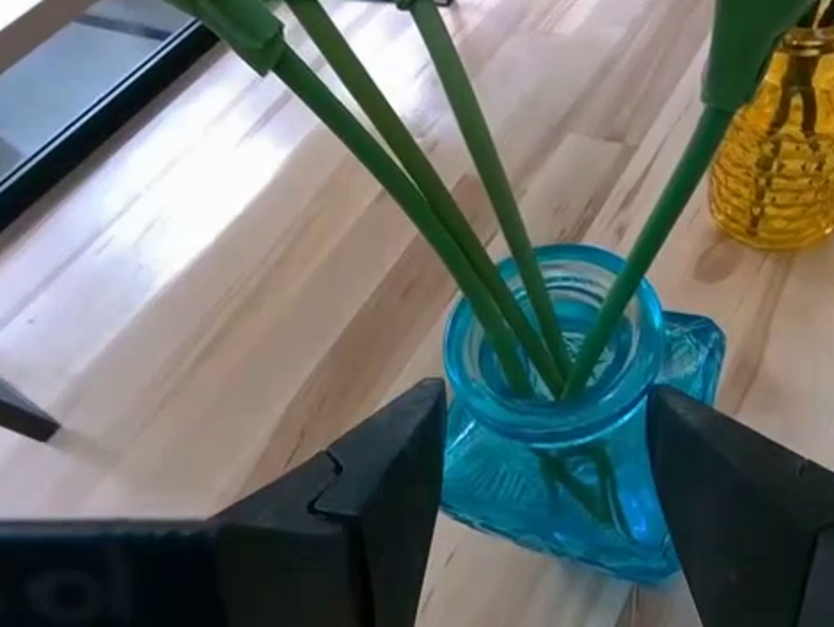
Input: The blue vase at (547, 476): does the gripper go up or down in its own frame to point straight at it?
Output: Down.
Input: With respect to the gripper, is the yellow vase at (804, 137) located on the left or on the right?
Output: Right.
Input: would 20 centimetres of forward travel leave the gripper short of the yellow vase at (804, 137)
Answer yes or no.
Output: No.
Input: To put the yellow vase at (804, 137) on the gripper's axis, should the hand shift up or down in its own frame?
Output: Up.
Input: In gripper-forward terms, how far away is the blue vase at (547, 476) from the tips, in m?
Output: Around 0.015 metres.
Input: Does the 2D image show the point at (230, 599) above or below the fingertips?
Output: Below.
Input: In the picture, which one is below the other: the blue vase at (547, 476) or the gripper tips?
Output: The blue vase at (547, 476).
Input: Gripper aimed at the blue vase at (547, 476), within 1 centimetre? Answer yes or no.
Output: No.
